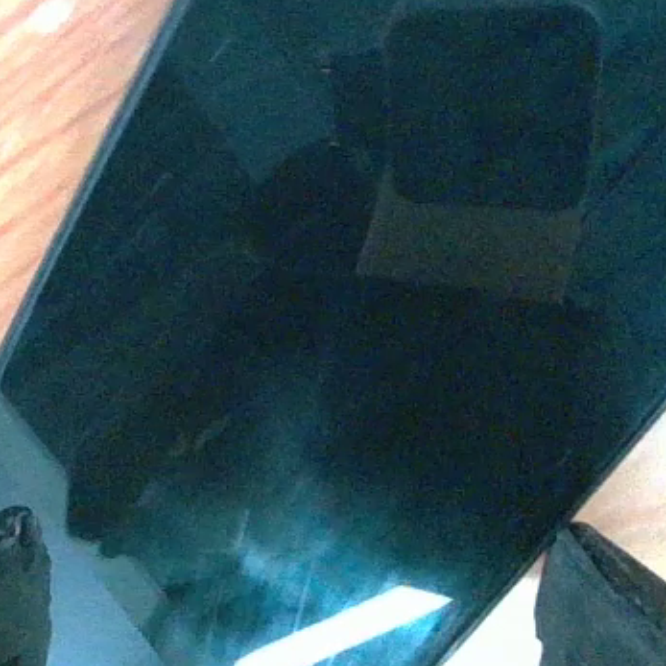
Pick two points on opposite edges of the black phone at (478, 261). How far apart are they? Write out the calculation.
Physical size ≈ 7.3 cm
Edges: (176, 4), (657, 413)
Apparent size = √((657 - 176)² + (413 - 4)²) = 631 px
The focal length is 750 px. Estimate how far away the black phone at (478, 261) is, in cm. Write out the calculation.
Depth = focal length × physical size / apparent size = 750 × 7.3 / 631 = 8.7 cm
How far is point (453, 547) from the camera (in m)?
0.10
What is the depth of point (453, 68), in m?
0.08
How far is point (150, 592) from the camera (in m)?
0.10
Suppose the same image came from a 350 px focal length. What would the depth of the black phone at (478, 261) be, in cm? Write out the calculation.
Depth = focal length × physical size / apparent size = 350 × 7.3 / 631 = 4.0 cm
